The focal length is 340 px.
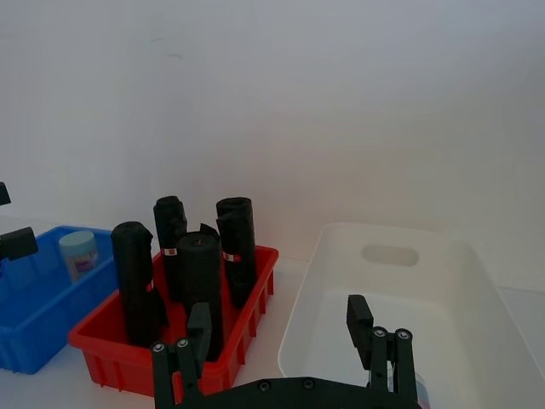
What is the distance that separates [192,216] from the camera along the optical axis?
0.648m

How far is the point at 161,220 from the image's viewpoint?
44.7cm

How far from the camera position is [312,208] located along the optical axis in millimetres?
570

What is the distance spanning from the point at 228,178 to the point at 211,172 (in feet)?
0.110

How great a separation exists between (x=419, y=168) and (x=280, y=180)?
0.216 metres

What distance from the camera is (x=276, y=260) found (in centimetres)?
49.2

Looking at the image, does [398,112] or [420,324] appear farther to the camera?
[398,112]

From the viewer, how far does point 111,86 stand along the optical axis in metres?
0.592

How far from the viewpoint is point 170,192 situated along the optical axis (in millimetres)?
640

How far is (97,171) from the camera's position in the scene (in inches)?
26.43

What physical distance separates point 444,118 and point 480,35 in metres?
0.105

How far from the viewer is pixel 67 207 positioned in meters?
0.732

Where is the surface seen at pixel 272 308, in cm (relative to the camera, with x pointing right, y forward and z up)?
(0.1, 48.8, -15.1)

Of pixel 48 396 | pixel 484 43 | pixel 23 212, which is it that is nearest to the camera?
pixel 48 396

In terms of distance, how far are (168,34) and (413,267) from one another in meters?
0.516

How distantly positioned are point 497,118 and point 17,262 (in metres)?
0.730

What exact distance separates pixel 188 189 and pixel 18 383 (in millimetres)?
365

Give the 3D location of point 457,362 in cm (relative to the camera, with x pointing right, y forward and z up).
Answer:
(21.0, 37.5, -17.8)

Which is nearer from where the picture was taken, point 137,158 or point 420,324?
point 420,324

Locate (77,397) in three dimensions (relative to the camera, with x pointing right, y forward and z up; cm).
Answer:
(-21.0, 36.1, -20.9)

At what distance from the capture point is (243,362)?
1.285 feet

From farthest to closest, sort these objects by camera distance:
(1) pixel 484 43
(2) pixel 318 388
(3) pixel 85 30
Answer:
(3) pixel 85 30 → (1) pixel 484 43 → (2) pixel 318 388

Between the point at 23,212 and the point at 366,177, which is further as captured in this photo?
the point at 23,212
